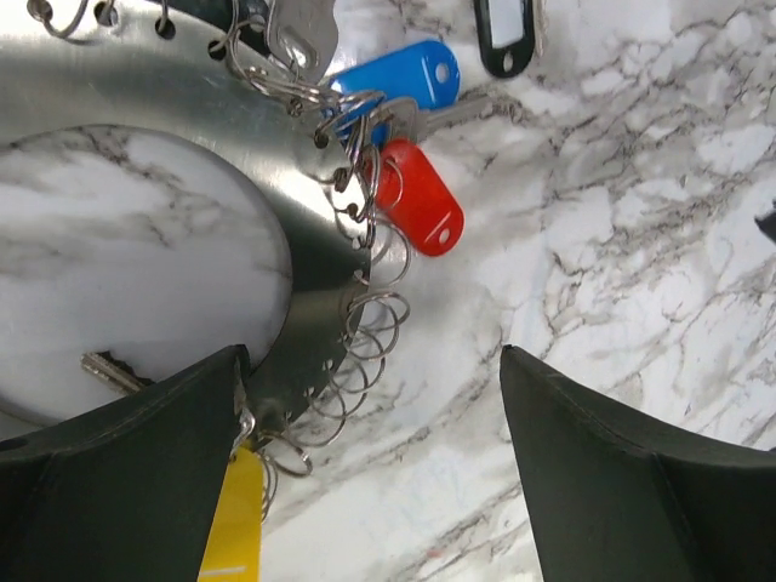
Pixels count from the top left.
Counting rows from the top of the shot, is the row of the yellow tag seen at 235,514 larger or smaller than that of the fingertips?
The row number is larger for the yellow tag seen at 235,514.
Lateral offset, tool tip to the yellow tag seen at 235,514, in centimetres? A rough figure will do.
Looks like 4cm to the left.
